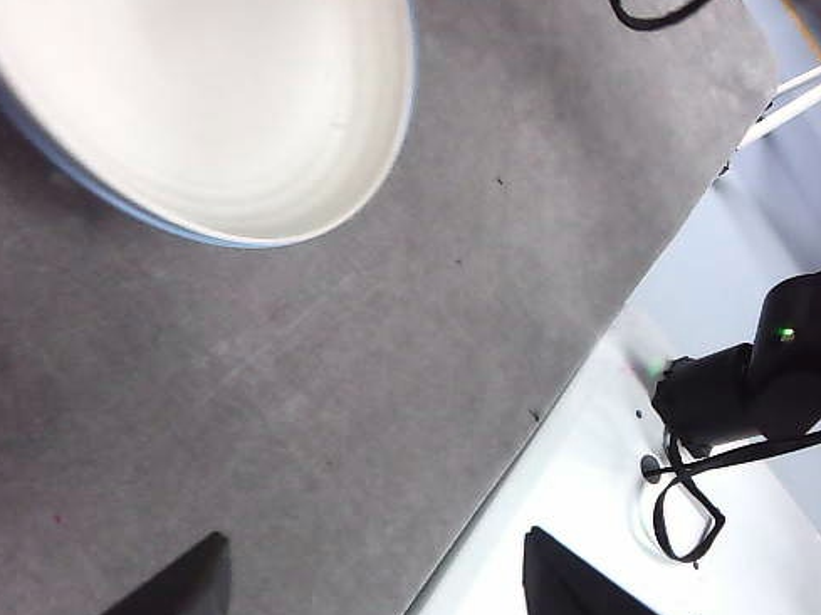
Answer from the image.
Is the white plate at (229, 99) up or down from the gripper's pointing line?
It's up.

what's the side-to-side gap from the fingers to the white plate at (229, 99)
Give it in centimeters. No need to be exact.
That's 7 centimeters to the left.

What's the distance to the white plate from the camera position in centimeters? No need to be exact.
Roughly 33 centimeters.

